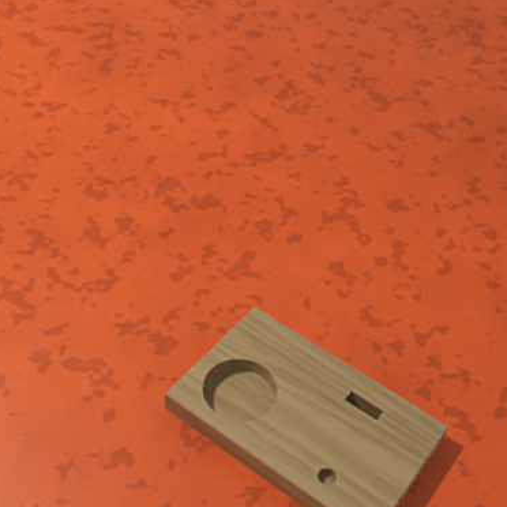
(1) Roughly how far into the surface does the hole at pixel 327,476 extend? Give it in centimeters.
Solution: Approx. 0.4cm
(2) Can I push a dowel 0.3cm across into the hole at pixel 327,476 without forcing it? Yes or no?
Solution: Yes
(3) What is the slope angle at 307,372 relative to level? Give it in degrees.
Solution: Approx. 0°
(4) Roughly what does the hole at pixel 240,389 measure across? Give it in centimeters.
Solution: Approx. 2.8cm
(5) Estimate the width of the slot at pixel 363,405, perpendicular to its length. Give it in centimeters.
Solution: Approx. 0.5cm
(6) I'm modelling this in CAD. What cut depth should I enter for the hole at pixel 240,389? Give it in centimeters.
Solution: Approx. 0.7cm
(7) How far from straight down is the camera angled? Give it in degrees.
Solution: Approx. 45°
